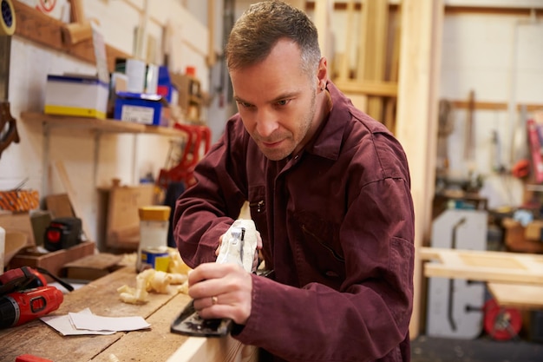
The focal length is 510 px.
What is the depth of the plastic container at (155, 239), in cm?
220.5
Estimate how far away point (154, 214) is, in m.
2.193
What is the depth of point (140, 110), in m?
2.572
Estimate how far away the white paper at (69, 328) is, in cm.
142.6
